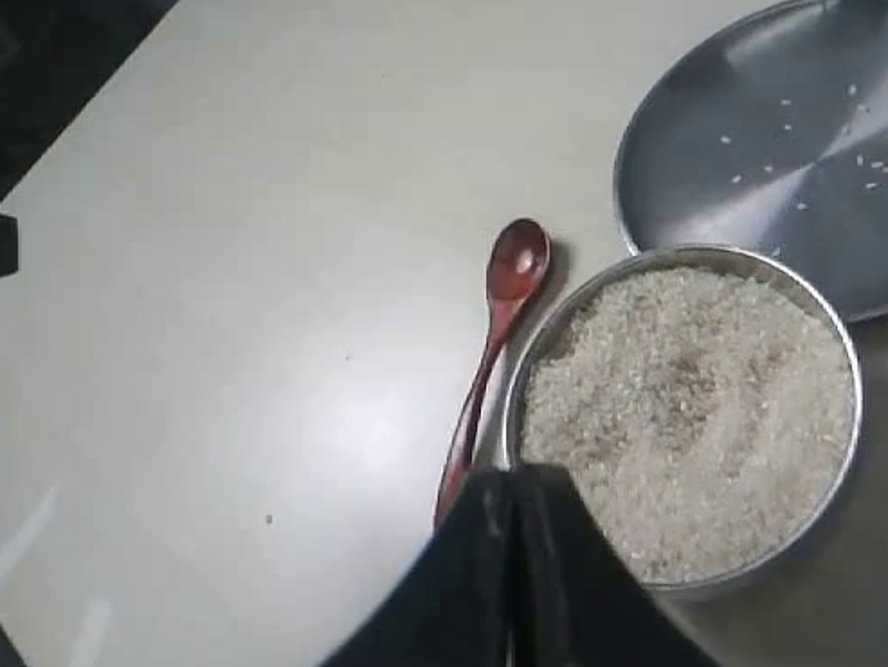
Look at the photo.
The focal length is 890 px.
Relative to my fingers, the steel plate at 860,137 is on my right.
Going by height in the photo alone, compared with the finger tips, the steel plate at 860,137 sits higher.
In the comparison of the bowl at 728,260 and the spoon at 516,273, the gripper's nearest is the bowl.
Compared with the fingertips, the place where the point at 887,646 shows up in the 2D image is lower.
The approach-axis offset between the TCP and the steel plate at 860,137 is 328 millimetres.
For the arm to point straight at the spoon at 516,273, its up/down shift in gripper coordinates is 84 millimetres down.
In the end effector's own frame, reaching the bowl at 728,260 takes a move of 86 millimetres right, 41 millimetres down and 237 millimetres forward.
